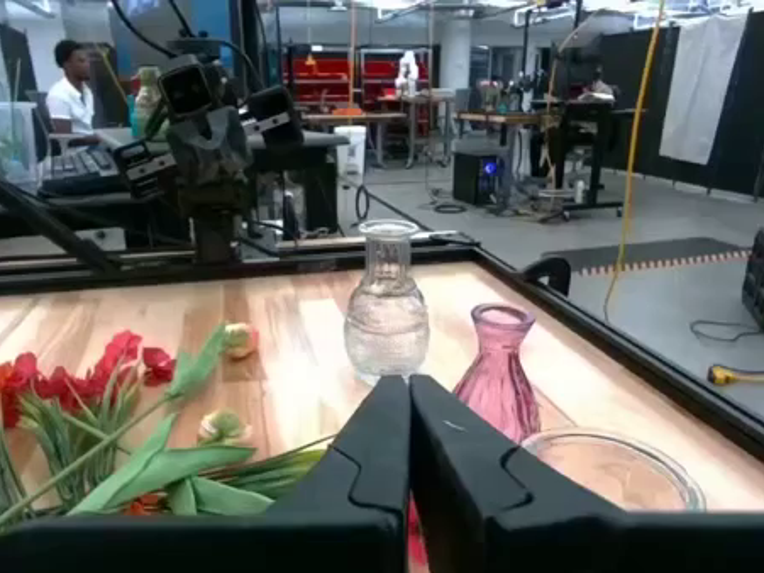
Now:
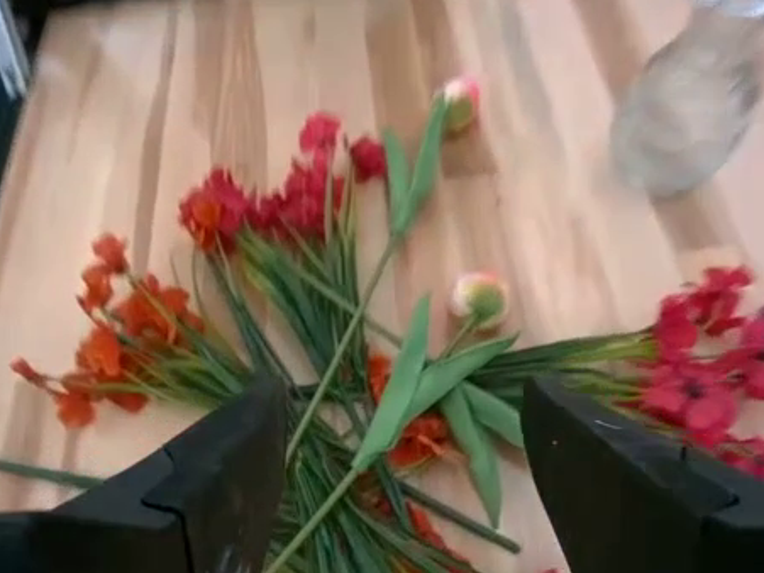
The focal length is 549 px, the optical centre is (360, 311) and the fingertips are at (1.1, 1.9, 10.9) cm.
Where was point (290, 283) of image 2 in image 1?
[54, 421]
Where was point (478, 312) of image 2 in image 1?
[221, 431]
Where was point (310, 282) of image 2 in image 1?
[74, 422]
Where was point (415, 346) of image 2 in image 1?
[153, 444]
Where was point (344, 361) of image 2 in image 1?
[82, 468]
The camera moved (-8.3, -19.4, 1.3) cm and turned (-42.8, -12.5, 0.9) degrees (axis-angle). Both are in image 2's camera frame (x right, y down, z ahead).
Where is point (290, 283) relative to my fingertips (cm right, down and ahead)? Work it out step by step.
Same point in image 1: (54, 421)
Lens distortion: small
Without the rotation = (54, 421) rotated by (42.8, 12.5, -0.9) degrees = (168, -11)
Disparity in y = -11 - 283 = -294 px
Pixels from centre = -11 - 311 = -322 px
Depth = (focal length × move down - pixels from centre × move ahead) / disparity = (549 × (-19.4) - (-322) × 1.3) / (-294) = (-10650.6 - (-418.6)) / (-294) = -10232 / (-294) = 34.8 cm
Right of the camera = (x - centre x) × depth / focal length = (290 - 360) × 34.8 / 549 = -4.4 cm
Down from the camera = (y - centre y) × depth / focal length = (283 - 311) × 34.8 / 549 = -1.8 cm
Offset = (right, down, depth) - fingertips = (-4.4, -1.8, 34.8) - (1.1, 1.9, 10.9) = (-5.5, -3.7, 23.9) cm
Is that point where the fingertips would close? no
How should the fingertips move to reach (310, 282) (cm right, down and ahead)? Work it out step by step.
Same point in image 1: (74, 422)
Lens distortion: small
Without the rotation = (74, 422) rotated by (42.8, 12.5, -0.9) degrees = (188, -11)
Disparity in y = -11 - 282 = -293 px
Pixels from centre = -11 - 311 = -322 px
Depth = (focal length × move down - pixels from centre × move ahead) / disparity = (549 × (-19.4) - (-322) × 1.3) / (-293) = (-10650.6 - (-418.6)) / (-293) = -10232 / (-293) = 34.9 cm
Right of the camera = (x - centre x) × depth / focal length = (310 - 360) × 34.9 / 549 = -3.2 cm
Down from the camera = (y - centre y) × depth / focal length = (282 - 311) × 34.9 / 549 = -1.8 cm
Offset = (right, down, depth) - fingertips = (-3.2, -1.8, 34.9) - (1.1, 1.9, 10.9) = (-4.3, -3.7, 24.0) cm
Is that point where the fingertips would close? no
